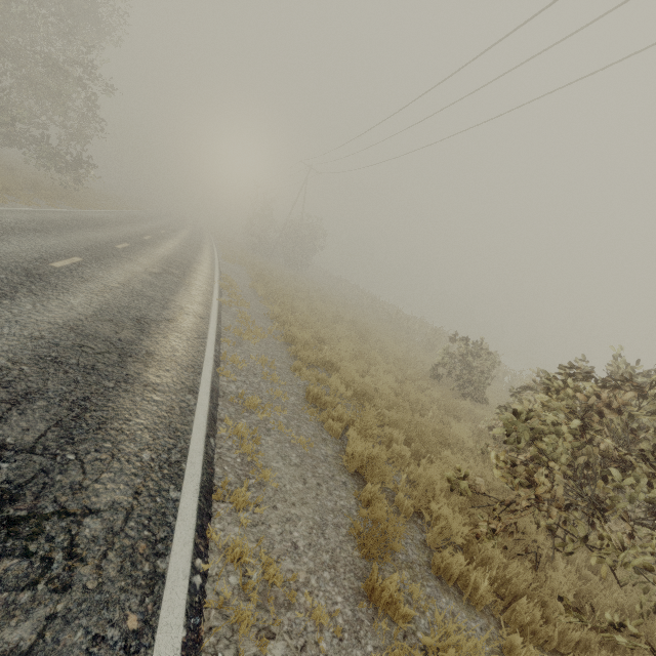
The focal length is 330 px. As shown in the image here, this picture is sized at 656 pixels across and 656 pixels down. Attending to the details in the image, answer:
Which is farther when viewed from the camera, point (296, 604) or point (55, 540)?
point (296, 604)

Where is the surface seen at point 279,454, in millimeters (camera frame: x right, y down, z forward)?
(-696, 1809, 4688)

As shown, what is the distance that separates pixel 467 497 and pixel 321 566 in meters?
2.98

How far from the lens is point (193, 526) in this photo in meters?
2.94

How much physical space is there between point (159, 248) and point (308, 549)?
50.7 ft

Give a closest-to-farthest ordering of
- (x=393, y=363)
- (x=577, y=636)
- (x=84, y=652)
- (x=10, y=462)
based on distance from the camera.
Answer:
(x=84, y=652) → (x=10, y=462) → (x=577, y=636) → (x=393, y=363)

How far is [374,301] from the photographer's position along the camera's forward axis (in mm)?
27891

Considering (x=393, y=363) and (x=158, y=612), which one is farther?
(x=393, y=363)

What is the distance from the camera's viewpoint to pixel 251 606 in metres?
2.49

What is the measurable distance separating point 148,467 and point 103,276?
674cm

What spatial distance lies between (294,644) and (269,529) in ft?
3.35

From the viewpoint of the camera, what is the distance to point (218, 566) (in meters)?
2.80

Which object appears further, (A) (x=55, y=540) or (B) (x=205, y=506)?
(B) (x=205, y=506)

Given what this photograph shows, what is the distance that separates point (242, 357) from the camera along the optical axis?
298 inches

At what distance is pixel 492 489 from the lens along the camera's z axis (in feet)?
20.2

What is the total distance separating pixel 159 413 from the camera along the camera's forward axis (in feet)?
13.7

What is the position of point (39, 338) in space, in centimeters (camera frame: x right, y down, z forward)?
(-398, 15, 452)

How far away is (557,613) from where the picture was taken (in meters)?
3.72

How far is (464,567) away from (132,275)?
10.0m

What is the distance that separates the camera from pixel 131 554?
249cm

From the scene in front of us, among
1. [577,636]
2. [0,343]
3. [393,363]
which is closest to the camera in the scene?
[577,636]

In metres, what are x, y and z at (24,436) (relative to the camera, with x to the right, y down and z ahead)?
(-2.79, 0.99, 3.01)
